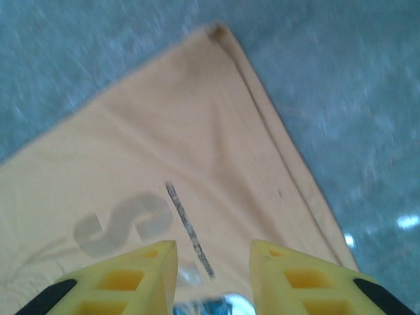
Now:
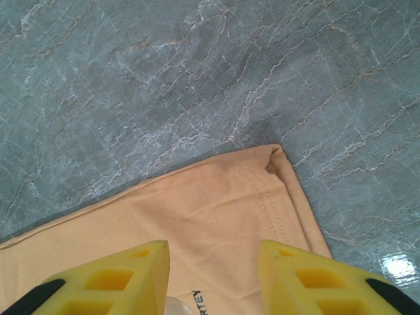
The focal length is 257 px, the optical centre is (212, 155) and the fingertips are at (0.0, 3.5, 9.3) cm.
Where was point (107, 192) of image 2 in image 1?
[81, 102]
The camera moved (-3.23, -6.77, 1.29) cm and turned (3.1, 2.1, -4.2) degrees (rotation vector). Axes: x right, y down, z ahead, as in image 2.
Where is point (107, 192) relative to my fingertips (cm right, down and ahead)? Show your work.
In image 1: (81, 102)
Lens distortion: small
Corrected for the turn = (81, 102) rotated by (-3.1, -2.1, 4.2) degrees = (74, 106)
Shift in y = 106 − 192 = -86 px
Pixels from centre = 106 − 155 = -49 px
Depth = (focal length × move down − pixels from centre × move ahead) / shift = (257 × (-6.77) − (-49) × 1.29) / (-86) = (-1739.89 − (-63.21)) / (-86) = -1676.68 / (-86) = 19.5 cm
Right of the camera = (x − centre x) × depth / focal length = (107 − 212) × 19.5 / 257 = -8.0 cm
Down from the camera = (y − centre y) × depth / focal length = (192 − 155) × 19.5 / 257 = 2.8 cm
From the fingertips = (right, down, depth) − fingertips = (-8.0, 2.8, 19.5) − (0.0, 3.5, 9.3) = (-8.0, -0.7, 10.2) cm
Between the fingers? no
